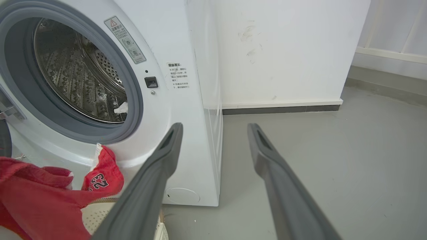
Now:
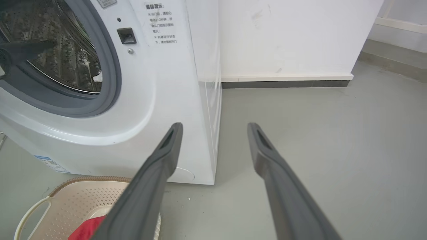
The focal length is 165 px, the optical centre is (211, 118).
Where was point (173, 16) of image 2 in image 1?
[187, 70]
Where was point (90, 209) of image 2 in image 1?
hidden
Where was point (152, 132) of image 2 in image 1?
hidden
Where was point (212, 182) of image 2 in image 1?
[216, 204]
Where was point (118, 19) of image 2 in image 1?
[146, 71]
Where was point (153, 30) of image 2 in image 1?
[172, 80]
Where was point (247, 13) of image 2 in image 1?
[242, 51]
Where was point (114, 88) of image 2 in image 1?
[136, 119]
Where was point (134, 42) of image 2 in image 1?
[156, 86]
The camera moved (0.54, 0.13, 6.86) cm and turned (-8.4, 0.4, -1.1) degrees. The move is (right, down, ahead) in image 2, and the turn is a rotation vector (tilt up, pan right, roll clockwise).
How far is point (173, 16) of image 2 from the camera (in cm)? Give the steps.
In image 1: (187, 70)
Lens distortion: small
Corrected for the turn = (187, 70) rotated by (8.4, -0.4, 1.1) degrees = (186, 42)
Parallax in y = 42 − 16 = 26 px
Pixels from centre = 42 − 118 = -76 px
Depth = (focal length × move down − pixels from centre × move ahead) / parallax = (165 × 0.13 − (-76) × 6.86) / 26 = (21.45 − (-521.36)) / 26 = 542.81 / 26 = 20.9 cm
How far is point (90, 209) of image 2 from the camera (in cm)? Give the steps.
In image 1: hidden, so can't triangulate
Depth ≈ 50.7 cm
